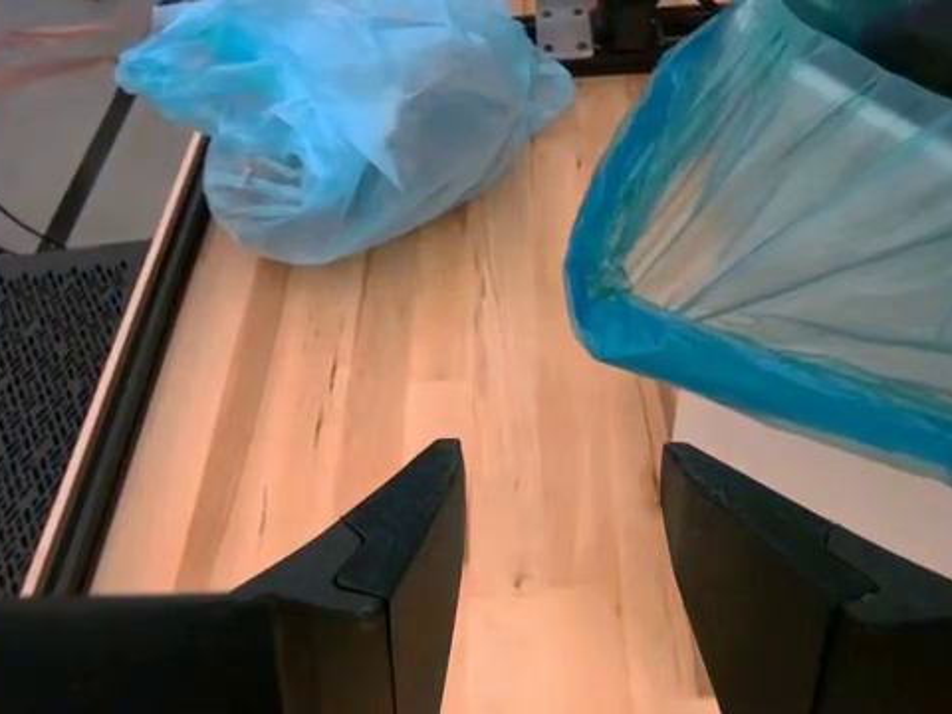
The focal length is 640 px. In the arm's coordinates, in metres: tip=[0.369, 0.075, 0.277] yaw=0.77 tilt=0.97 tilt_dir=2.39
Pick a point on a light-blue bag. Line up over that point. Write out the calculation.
Light-blue bag: pixel (367, 102)
Spot straight below the gripper: (578, 705)
Offset right in the image ≈ -0.118 m
Offset up in the image ≈ 0.339 m
Image right, in the arm's axes = (cos(yaw), sin(yaw)) = (cos(0.77), sin(0.77)) = (0.718, 0.696)
Image up, in the arm's axes = (-sin(yaw), cos(yaw)) = (-0.696, 0.718)
Move = offset right × image right + offset up × image up = -0.118 × (0.718, 0.696) + 0.339 × (-0.696, 0.718) = (-0.321, 0.161) m
New position = tip + move = (0.369, 0.075) + (-0.321, 0.161) = (0.048, 0.236) m
Length of the move = √((-0.321)² + 0.161²) = 0.359 m
Lined up to begin with (within 0.02 m)? 0.359 ≥ 0.02, so no
